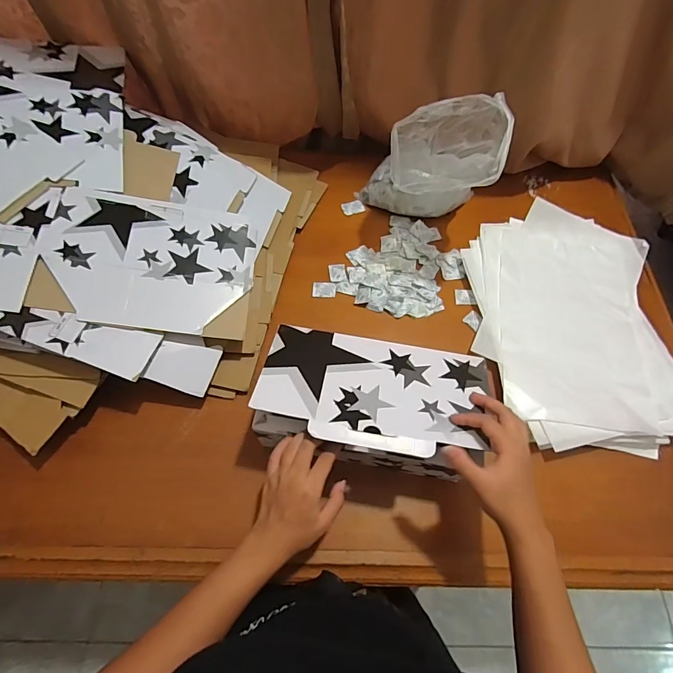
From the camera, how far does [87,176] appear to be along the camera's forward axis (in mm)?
594

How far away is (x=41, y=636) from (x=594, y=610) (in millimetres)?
1584

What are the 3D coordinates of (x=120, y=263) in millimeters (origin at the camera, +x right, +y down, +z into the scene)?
(-301, -101, 557)

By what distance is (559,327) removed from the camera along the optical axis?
65.2cm

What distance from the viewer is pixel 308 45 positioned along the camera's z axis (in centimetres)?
63.7

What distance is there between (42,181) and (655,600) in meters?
1.745

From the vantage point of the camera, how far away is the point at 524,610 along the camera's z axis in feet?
1.180

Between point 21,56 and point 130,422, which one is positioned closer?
point 130,422

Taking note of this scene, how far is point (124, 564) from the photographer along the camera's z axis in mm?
507

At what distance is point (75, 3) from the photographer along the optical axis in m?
0.666

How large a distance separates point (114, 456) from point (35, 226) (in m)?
0.334

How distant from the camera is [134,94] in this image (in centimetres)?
77.7

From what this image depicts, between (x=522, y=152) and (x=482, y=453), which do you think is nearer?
(x=482, y=453)

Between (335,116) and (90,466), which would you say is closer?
(90,466)

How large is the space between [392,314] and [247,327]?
9.46 inches

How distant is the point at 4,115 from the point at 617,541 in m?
1.065

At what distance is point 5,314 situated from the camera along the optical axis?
50.6cm

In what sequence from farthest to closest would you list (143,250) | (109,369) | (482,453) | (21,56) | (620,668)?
(620,668)
(21,56)
(143,250)
(109,369)
(482,453)

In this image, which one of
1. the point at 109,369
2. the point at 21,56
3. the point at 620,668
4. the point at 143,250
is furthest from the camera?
the point at 620,668

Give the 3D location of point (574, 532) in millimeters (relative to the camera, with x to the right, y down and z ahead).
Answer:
(328, 270, 552)

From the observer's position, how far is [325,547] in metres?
0.519

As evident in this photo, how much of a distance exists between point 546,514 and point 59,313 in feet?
2.336

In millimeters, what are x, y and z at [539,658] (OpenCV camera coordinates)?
(170, 271, 336)
